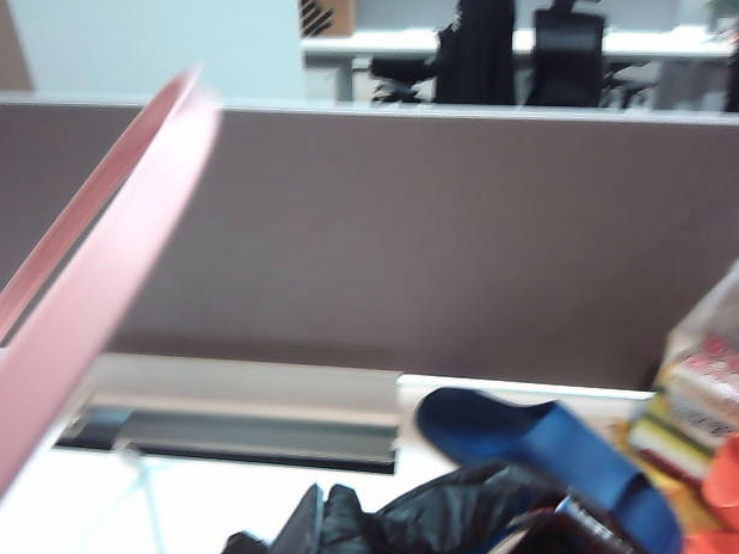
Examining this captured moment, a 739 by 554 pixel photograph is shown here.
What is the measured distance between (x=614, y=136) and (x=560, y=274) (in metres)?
0.15

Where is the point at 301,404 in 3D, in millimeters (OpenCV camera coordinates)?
(-82, 154, 656)

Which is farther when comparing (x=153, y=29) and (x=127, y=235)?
(x=153, y=29)

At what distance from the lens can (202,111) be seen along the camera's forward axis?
5.54 inches

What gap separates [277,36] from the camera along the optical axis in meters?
2.04

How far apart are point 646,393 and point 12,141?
0.74m

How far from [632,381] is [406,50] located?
3.04 m

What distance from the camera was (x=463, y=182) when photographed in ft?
1.73

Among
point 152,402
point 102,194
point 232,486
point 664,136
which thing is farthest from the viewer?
point 152,402

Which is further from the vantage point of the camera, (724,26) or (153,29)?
(724,26)

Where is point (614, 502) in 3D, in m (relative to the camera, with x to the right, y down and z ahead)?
(0.206, 0.190, 0.459)

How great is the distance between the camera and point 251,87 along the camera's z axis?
6.753 ft

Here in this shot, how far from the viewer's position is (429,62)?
3622mm

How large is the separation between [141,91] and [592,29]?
85.09 inches

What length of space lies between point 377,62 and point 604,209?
3.49 meters

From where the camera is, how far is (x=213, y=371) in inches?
25.58

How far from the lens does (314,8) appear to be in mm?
3388

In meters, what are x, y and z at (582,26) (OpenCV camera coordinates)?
(1.072, -1.262, 2.748)

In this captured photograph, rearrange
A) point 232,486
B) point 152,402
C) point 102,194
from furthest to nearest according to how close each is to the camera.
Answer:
1. point 152,402
2. point 232,486
3. point 102,194

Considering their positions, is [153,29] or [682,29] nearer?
[153,29]

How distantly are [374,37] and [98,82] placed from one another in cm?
224.8

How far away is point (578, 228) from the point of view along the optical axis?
1.774ft

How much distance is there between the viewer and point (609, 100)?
314.1 centimetres
